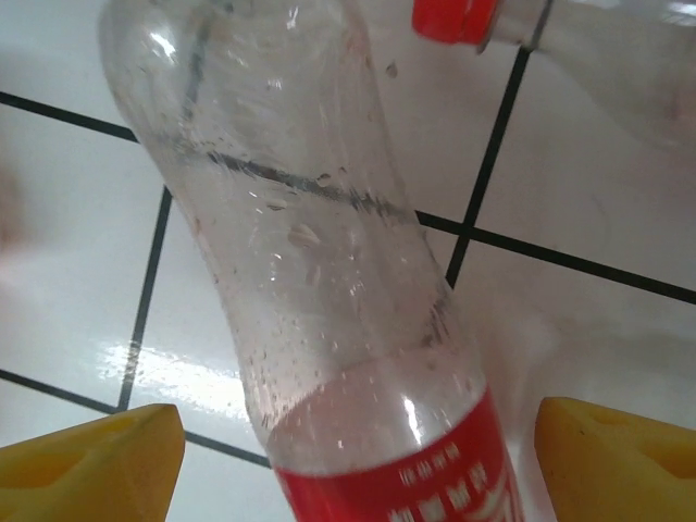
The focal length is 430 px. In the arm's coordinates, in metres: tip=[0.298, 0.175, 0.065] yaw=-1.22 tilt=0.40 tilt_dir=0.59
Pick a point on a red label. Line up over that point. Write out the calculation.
Red label: at (460, 479)
Spot straight below the gripper: (357, 424)
Gap right in the picture ~ 0.022 m
Gap up in the picture ~ -0.008 m
Picture right, in the arm's axes = (cos(yaw), sin(yaw)) = (cos(-1.22), sin(-1.22)) = (0.344, -0.939)
Picture up, in the arm's axes = (-sin(yaw), cos(yaw)) = (0.939, 0.344)
Move = gap right * picture right + gap up * picture up = 0.022 * (0.344, -0.939) + (-0.008) * (0.939, 0.344) = (0.000, -0.023) m
Target = tip + move = (0.298, 0.175) + (0.000, -0.023) = (0.298, 0.152) m
Length of the move = sqrt(0.000**2 + (-0.023)**2) = 0.023 m
Lined up before moving (within 0.02 m)? 0.023 >= 0.02, so no
